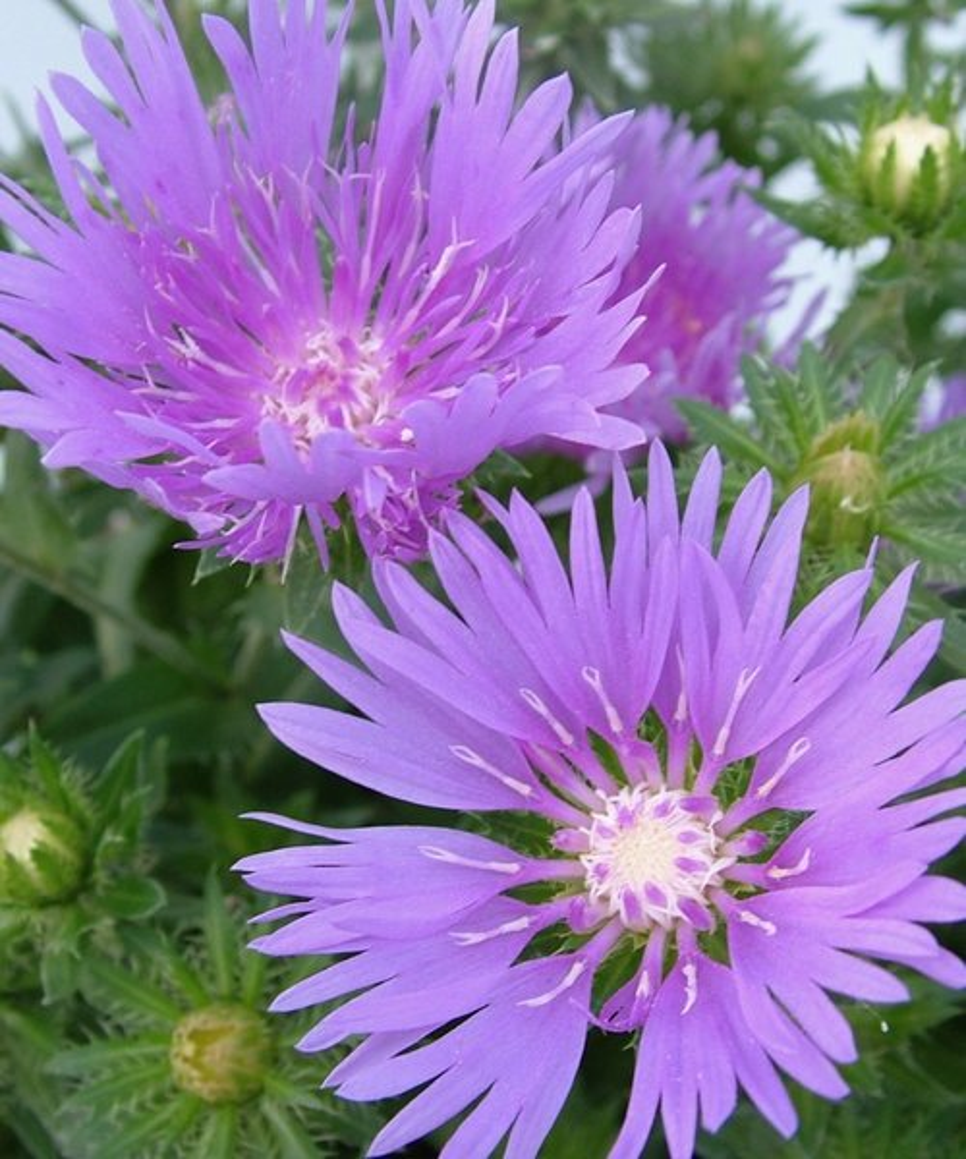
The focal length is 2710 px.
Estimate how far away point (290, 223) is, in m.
0.31
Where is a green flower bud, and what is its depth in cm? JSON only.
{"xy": [845, 483], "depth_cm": 29.9}
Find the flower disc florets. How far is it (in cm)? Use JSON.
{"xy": [653, 856], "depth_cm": 29.1}
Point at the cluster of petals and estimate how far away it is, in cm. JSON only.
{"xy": [694, 267], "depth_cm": 37.5}
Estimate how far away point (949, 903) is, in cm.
25.3
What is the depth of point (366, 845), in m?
0.28
